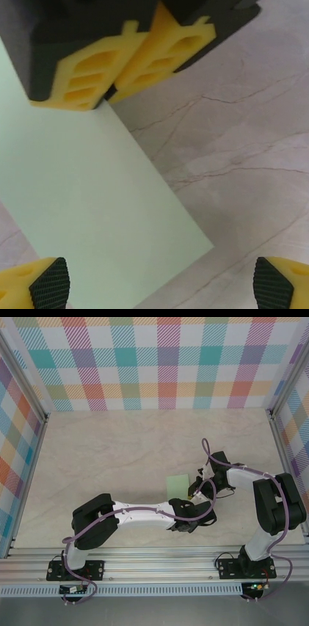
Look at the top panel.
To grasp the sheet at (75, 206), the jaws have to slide left.
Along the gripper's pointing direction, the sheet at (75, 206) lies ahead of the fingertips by 5.3 centimetres.
